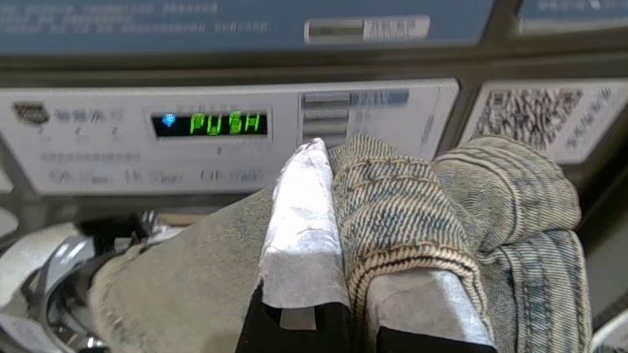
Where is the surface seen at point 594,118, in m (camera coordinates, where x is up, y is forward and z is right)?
(0.039, 0.378, 0.188)

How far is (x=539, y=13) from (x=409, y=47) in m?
0.07

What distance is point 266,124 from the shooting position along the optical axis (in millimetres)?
343

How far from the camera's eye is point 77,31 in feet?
0.89

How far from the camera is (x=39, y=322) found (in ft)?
1.99

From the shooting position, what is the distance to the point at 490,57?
31.5cm

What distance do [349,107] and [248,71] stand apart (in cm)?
6.8

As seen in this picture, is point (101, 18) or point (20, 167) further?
point (20, 167)

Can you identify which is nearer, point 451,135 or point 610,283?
point 451,135

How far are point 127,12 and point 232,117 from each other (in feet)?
0.30

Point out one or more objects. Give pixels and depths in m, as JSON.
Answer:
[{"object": "chrome washer door", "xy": [36, 296], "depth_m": 0.560}]

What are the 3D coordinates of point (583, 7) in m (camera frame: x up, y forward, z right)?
(0.088, 0.293, 0.140)

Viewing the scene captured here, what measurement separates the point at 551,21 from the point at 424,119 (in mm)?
91

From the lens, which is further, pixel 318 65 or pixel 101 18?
pixel 318 65

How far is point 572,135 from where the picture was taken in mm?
393

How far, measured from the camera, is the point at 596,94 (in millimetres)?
356

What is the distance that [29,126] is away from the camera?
13.06 inches

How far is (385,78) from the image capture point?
31.9cm
